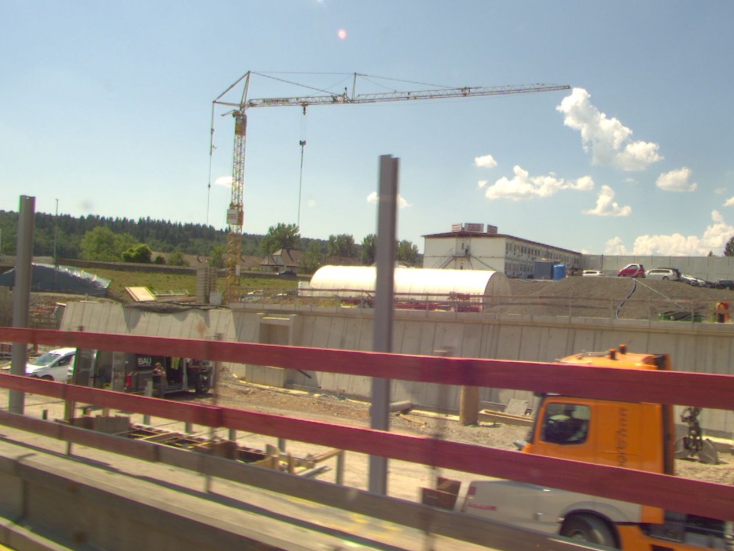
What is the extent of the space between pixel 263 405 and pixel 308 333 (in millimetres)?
11516

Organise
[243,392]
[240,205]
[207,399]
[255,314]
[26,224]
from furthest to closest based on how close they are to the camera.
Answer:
1. [240,205]
2. [255,314]
3. [243,392]
4. [207,399]
5. [26,224]

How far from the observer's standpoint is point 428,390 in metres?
31.5

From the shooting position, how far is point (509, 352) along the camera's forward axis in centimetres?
2968

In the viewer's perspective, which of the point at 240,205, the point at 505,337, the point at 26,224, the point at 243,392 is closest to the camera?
the point at 26,224

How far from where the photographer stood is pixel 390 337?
8498 millimetres

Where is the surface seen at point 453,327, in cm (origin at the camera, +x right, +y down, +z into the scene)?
(491, 281, 3178)

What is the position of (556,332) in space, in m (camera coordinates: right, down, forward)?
(9.81, 2.84, 28.49)

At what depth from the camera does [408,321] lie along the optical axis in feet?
109

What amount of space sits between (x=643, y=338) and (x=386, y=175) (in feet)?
72.3

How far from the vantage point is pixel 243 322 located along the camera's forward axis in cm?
4057

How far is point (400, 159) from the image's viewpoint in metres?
8.55

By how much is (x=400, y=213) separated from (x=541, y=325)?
891 inches

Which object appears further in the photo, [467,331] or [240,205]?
[240,205]

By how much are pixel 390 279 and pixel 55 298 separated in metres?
75.5

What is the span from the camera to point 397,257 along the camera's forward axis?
851 centimetres

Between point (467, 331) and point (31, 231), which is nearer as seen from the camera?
point (31, 231)

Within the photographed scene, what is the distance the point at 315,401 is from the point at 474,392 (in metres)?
8.37

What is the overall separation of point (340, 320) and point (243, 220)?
3286cm

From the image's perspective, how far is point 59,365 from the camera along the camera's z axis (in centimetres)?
3022

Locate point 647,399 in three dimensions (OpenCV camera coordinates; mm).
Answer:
(4755, 2023, 9099)

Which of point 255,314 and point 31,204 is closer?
point 31,204

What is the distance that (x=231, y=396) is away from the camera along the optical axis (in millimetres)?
28506
